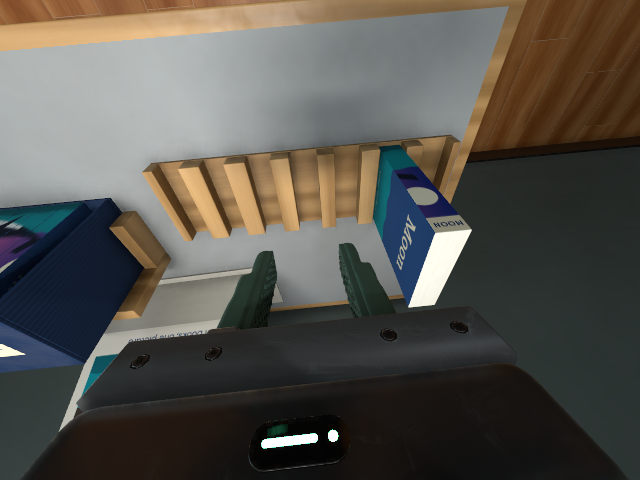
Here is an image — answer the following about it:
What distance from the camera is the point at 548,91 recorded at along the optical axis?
39.67 inches

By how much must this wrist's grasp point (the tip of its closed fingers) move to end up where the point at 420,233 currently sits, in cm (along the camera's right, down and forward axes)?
(9.9, -2.0, 4.8)

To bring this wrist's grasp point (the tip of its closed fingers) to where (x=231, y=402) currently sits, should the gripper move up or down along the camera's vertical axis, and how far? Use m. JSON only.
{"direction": "down", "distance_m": 0.023}

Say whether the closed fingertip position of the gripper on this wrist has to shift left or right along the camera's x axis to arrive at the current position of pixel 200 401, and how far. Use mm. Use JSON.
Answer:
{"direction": "left", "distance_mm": 19}

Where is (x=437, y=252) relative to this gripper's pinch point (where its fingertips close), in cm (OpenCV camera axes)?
(10.9, -0.3, 3.7)

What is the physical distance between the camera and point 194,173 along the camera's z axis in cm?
29.8

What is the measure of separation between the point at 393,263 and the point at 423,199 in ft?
0.338

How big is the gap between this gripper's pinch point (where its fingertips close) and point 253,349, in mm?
98

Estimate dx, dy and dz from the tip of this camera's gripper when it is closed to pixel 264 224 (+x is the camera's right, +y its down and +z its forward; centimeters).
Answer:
(-8.0, -3.8, 21.0)

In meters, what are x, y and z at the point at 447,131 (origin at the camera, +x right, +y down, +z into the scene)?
(0.171, -0.146, 0.314)

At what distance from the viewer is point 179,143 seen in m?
0.299

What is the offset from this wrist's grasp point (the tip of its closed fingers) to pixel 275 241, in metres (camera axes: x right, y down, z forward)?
(-0.072, -0.011, 0.263)

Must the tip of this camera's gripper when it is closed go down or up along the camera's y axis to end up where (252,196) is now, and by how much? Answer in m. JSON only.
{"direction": "up", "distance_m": 0.075}

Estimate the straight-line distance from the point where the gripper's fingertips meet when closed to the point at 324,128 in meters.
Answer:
0.208

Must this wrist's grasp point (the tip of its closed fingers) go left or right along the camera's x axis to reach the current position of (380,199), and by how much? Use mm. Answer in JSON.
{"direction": "right", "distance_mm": 93}

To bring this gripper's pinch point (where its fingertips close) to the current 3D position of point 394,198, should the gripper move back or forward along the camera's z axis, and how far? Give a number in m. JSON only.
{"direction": "forward", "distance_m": 0.106}

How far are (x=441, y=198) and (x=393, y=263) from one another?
0.347 feet

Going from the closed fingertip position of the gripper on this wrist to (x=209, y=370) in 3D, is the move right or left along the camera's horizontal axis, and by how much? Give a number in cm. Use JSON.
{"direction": "left", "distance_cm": 2.0}

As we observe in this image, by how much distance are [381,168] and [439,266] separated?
6.03 inches

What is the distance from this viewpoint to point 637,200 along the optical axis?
0.833 metres
